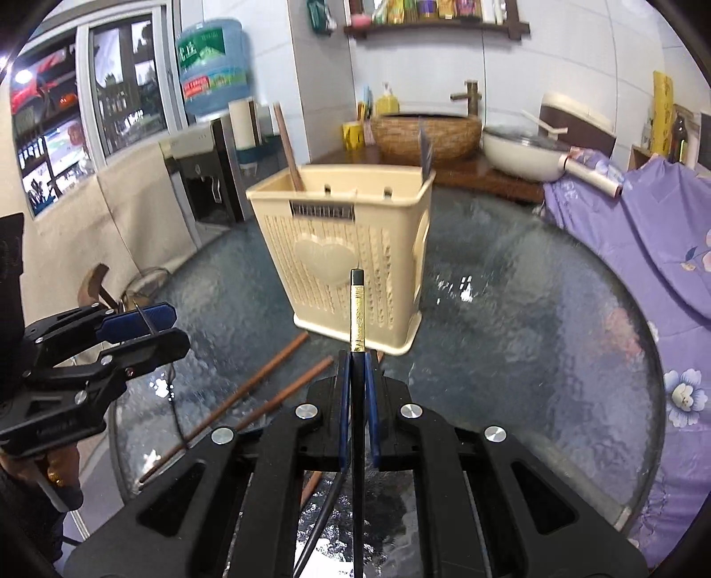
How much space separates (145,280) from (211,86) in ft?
2.219

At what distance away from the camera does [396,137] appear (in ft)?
2.392

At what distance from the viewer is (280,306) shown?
0.330m

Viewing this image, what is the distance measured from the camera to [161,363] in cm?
11.4

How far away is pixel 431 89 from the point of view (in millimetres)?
893

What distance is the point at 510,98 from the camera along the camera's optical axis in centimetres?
76.0

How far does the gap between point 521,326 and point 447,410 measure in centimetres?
13.5

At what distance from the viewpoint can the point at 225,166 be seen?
0.788 metres

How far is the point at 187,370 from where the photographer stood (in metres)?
0.261

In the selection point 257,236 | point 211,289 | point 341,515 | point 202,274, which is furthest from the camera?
point 257,236

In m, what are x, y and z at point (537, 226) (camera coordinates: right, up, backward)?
(0.347, 0.114, -0.428)

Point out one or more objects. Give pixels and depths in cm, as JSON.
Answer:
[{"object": "black chopstick", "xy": [358, 307], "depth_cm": 13.4}]

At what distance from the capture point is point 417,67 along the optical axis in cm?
85.4

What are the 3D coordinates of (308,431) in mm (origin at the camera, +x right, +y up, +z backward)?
(-14, -43, -73)

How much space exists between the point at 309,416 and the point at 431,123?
80.2 cm

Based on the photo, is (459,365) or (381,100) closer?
(459,365)

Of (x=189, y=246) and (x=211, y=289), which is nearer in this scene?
(x=211, y=289)

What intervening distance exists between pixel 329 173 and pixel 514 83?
1.059 m
